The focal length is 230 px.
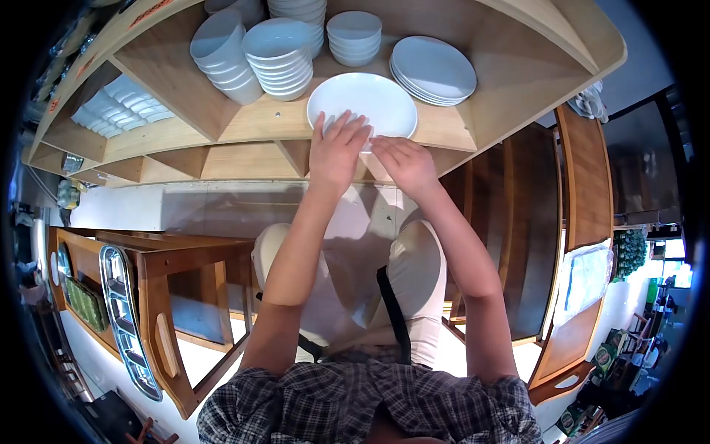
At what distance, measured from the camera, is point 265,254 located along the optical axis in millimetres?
402

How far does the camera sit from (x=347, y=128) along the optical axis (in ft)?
1.110

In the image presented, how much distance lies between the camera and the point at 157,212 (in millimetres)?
817

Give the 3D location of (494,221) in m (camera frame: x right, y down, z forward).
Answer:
(0.462, 0.024, 0.642)

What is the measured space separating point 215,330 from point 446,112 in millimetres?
710

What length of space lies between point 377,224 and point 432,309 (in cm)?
40.6

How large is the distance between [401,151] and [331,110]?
159 mm

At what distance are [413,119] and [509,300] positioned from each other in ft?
1.521

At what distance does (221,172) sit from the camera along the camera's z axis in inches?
29.97

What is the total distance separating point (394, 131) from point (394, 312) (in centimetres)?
40.6

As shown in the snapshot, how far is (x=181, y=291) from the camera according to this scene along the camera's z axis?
15.33 inches

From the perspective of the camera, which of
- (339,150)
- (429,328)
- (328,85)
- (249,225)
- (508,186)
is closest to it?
(339,150)

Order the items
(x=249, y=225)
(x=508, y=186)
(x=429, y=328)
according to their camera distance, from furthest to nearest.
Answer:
(x=249, y=225) → (x=429, y=328) → (x=508, y=186)

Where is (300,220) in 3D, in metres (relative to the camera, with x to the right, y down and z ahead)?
(-0.083, 0.010, 0.346)

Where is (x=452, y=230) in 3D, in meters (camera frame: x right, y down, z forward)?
(0.158, 0.026, 0.338)

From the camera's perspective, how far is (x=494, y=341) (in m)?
0.241

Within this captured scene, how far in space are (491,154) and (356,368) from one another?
75.8 cm

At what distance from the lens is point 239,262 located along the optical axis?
0.481 meters

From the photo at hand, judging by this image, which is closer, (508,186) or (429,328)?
(508,186)

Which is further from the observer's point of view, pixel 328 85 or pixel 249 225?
pixel 249 225

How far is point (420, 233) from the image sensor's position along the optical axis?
0.590 m

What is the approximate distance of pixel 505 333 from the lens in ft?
0.824

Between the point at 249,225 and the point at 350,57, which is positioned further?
the point at 249,225
